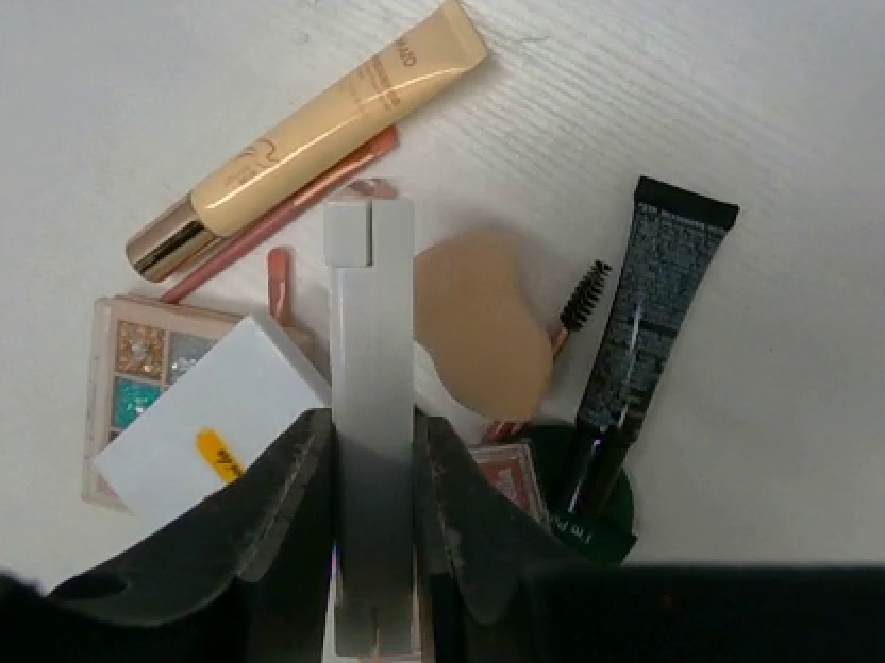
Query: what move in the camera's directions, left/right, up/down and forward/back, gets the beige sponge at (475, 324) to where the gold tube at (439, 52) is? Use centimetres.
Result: 1.0 centimeters left / 7.6 centimeters up / 0.0 centimeters back
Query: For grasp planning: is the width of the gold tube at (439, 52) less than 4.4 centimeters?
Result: yep
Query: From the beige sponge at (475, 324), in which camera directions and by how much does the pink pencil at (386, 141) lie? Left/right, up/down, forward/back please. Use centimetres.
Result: 2.5 centimeters left / 5.5 centimeters up / 1.6 centimeters forward
